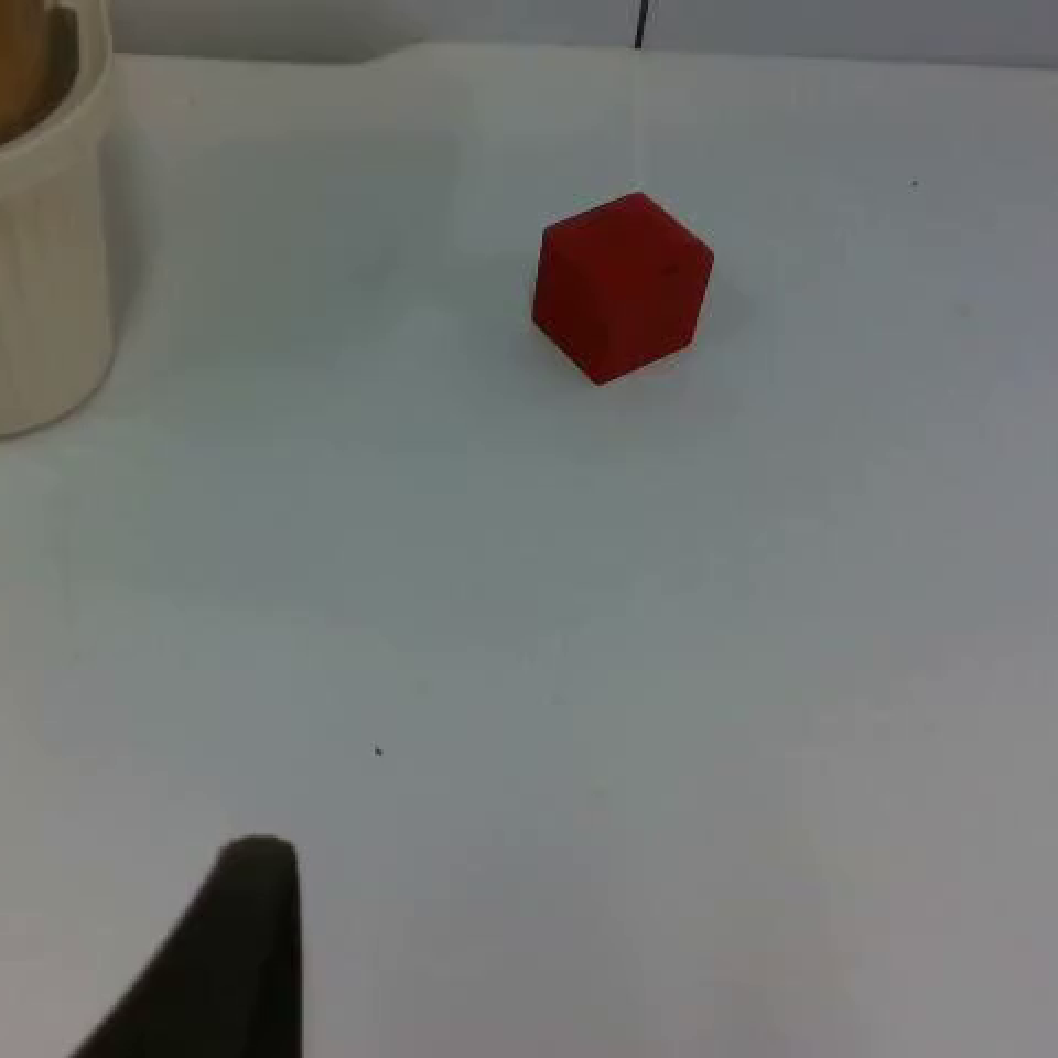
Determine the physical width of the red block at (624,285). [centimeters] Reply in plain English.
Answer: The red block at (624,285) is roughly 7.9 centimeters across.
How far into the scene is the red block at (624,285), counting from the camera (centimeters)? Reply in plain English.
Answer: Along the camera's viewing axis, the red block at (624,285) is 53.5 centimeters out.
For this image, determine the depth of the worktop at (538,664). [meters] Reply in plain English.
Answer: In camera coordinates, the worktop at (538,664) has a depth of 0.474 meters.
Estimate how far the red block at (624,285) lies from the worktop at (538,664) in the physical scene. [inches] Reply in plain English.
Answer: The Euclidean distance from the worktop at (538,664) to the red block at (624,285) measures 6.5 inches.
